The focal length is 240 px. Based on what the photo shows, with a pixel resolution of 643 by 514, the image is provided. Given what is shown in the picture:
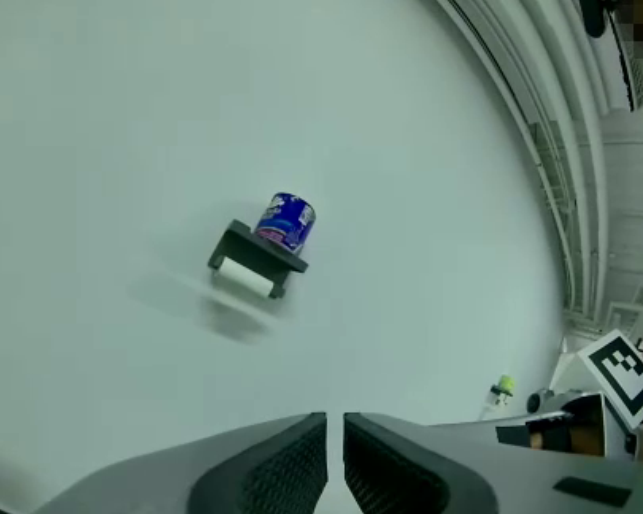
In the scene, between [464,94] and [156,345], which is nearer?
[156,345]

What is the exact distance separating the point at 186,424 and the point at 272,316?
1.082 ft

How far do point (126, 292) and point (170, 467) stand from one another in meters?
0.48

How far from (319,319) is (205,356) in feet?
0.94

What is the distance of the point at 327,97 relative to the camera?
60.3 cm

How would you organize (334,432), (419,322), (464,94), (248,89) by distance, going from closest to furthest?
(248,89) < (334,432) < (419,322) < (464,94)

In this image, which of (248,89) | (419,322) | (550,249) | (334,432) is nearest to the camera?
(248,89)

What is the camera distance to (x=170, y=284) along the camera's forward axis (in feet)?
1.44

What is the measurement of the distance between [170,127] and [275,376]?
1.982 ft

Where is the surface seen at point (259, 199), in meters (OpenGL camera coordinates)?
(-0.136, 0.130, -0.527)

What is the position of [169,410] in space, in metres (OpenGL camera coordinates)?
(-0.345, -0.325, -0.414)

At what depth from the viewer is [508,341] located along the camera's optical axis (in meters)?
1.26

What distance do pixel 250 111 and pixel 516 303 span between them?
174.3cm

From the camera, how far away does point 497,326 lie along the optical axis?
114.2 cm

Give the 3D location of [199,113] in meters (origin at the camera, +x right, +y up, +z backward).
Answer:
(-0.256, 0.311, -0.457)

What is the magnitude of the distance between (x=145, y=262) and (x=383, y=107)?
76.5 cm

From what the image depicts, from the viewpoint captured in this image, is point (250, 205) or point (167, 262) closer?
point (167, 262)

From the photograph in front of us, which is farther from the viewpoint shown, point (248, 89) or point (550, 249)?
point (550, 249)

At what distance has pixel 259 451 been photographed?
2.48 inches

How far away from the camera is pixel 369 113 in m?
0.67

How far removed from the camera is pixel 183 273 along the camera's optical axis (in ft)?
1.48

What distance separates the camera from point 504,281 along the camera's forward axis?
3.764ft

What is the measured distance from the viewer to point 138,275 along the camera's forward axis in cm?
40.8
